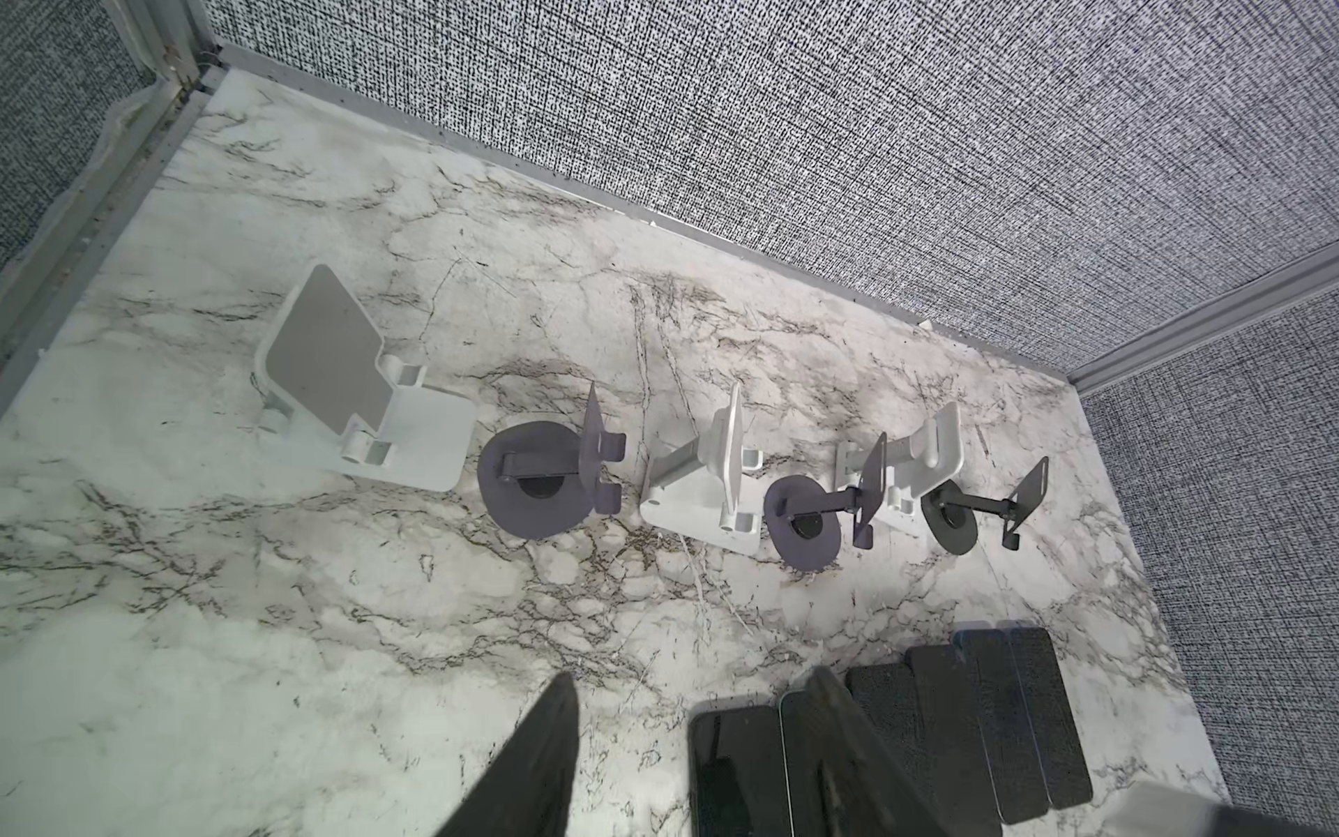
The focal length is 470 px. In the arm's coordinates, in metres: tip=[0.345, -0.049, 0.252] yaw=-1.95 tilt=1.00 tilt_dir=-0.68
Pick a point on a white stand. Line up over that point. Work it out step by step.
White stand: pixel (364, 406)
Spot straight below the gripper: (518, 691)
Gap right in the image ≈ -0.112 m
Gap up in the image ≈ 0.135 m
Image right, in the arm's axes = (cos(yaw), sin(yaw)) = (cos(-1.95), sin(-1.95)) = (-0.370, -0.929)
Image up, in the arm's axes = (-sin(yaw), cos(yaw)) = (0.929, -0.370)
Move = gap right · image right + gap up · image up = -0.112 · (-0.370, -0.929) + 0.135 · (0.929, -0.370) = (0.167, 0.054) m
Goal = tip + move = (0.345, -0.049) + (0.167, 0.054) = (0.512, 0.005) m
Distance to move = √(0.167² + 0.054²) = 0.176 m
Lined up to begin with (within 0.02 m)? 0.176 ≥ 0.02, so no
